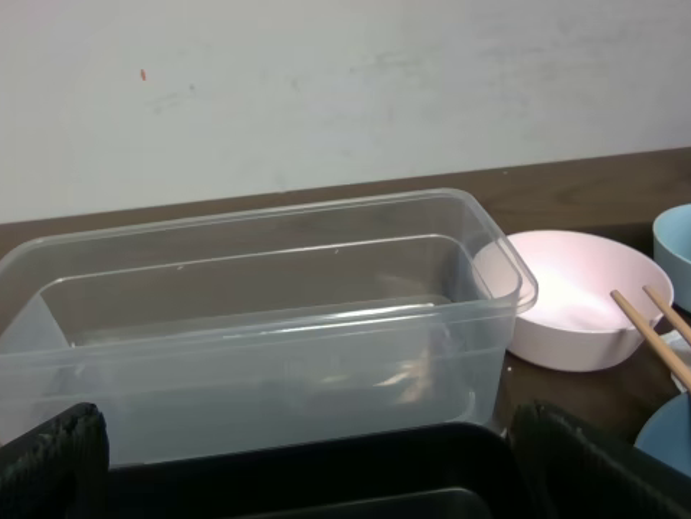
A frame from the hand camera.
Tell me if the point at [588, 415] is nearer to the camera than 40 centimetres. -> yes
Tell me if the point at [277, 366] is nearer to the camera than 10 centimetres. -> no
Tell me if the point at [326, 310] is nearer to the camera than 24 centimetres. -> no
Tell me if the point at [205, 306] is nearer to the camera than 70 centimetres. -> yes
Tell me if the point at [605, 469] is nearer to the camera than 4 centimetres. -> no
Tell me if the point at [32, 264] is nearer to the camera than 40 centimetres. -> yes
